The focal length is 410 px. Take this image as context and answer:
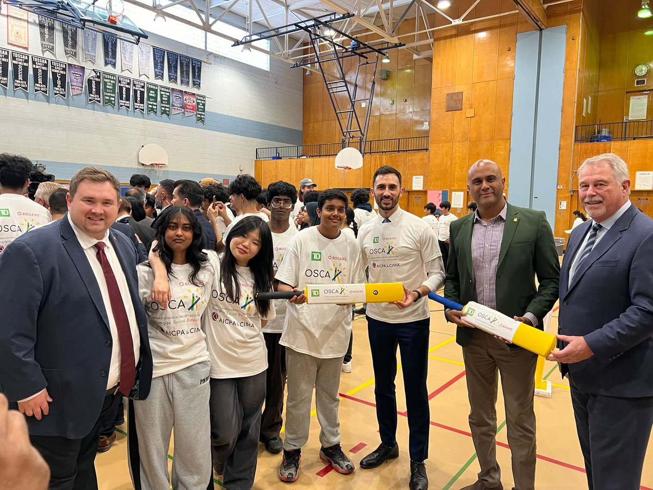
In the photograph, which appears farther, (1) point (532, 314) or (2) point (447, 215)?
(2) point (447, 215)

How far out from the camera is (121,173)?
14.7 m

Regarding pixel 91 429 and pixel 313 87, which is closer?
pixel 91 429

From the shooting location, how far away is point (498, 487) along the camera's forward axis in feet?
8.78

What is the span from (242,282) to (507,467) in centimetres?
236

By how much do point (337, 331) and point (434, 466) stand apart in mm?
1284

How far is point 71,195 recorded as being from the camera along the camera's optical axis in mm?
1896

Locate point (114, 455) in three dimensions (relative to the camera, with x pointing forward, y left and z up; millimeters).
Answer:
(3080, 1583, -1571)

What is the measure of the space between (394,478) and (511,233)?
1.84m

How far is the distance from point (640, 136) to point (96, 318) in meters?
18.2

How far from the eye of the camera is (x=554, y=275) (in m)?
2.47

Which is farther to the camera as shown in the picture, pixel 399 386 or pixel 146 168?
pixel 146 168

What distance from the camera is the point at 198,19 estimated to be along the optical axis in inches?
667

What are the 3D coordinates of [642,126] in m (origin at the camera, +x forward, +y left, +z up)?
(14.79, -11.35, 4.26)

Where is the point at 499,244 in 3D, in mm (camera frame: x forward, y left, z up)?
(2521, -1060, 5)

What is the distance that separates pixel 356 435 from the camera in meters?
3.46

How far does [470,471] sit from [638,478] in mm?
1192

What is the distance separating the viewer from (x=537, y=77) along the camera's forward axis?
44.9 feet

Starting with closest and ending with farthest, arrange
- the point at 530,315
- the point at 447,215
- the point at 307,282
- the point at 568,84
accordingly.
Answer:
the point at 530,315 < the point at 307,282 < the point at 447,215 < the point at 568,84

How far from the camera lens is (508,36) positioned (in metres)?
14.1

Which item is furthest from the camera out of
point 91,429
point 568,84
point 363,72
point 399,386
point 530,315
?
point 363,72

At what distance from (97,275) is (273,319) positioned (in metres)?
1.51

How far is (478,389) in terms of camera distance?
2645 mm
